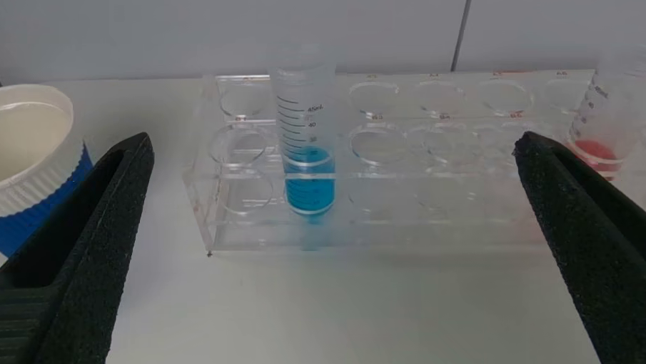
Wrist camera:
- How far away does point (x=202, y=194) sit from the point where this was shot? (in centimetres) Format: JSON
- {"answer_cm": 30.4}
- Relative to the camera, is point (x=13, y=323) farther off than point (x=318, y=23)? Format: JSON
- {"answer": false}
- Point (x=449, y=262) vs point (x=143, y=13): is the first one farther from the camera? Format: JSON
- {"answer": false}
- So is point (x=401, y=204) further from the camera than 70 cm, would you say? Format: JSON
- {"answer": false}
- the depth at point (x=177, y=229)? (in centimetres) Format: JSON
- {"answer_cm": 30.5}
